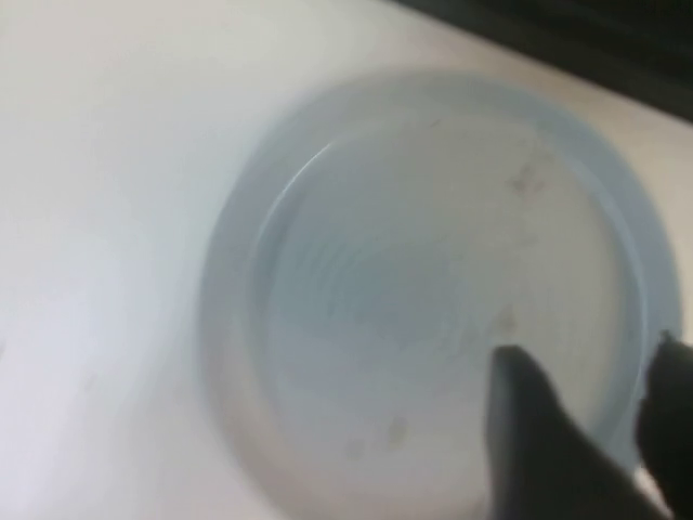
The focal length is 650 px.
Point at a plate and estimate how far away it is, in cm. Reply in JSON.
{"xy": [433, 294], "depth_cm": 25.1}
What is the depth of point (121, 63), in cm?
35.7
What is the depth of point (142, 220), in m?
0.331
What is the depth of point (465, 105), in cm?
25.9
